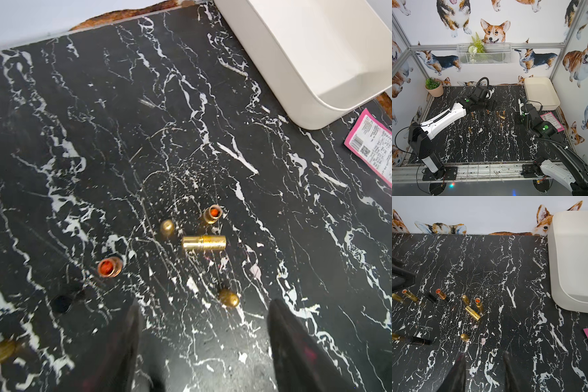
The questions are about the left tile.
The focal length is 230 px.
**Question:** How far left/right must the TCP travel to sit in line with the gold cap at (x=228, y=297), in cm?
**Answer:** My estimate is 2.5 centimeters to the right.

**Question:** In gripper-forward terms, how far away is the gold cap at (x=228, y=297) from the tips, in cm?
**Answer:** Still 12.5 centimeters.

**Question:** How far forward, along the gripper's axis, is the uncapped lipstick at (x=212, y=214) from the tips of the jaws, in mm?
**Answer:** 171 millimeters forward.

